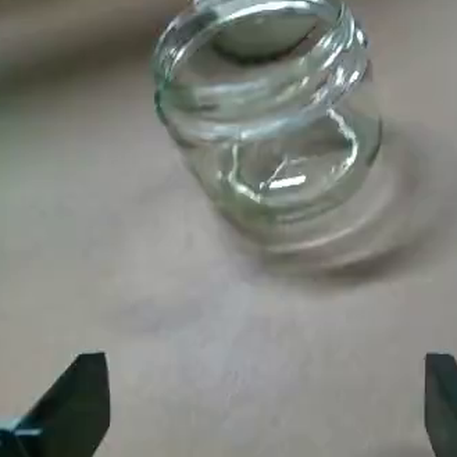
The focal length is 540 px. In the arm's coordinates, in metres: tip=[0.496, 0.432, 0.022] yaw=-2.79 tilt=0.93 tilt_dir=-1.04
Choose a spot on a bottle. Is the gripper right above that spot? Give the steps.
Bottle: at (268, 100)
Spot straight below the gripper: (290, 392)
Error right in the picture ≈ 0.006 m (measured in the arm's xy plane; from this camera angle, the point appears left of the landing spot)
Error up in the picture ≈ 0.075 m
Picture right, in the arm's axes = (cos(yaw), sin(yaw)) = (cos(-2.79), sin(-2.79)) = (-0.939, -0.344)
Picture up, in the arm's axes = (-sin(yaw), cos(yaw)) = (0.344, -0.939)
Move = error right * picture right + error up * picture up = 0.006 * (-0.939, -0.344) + 0.075 * (0.344, -0.939) = (0.020, -0.072) m
Goal = tip + move = (0.496, 0.432) + (0.020, -0.072) = (0.516, 0.360) m
Length of the move = sqrt(0.020^2 + (-0.072)^2) = 0.075 m
Lined up (within 0.02 m)? 0.075 >= 0.02, so no
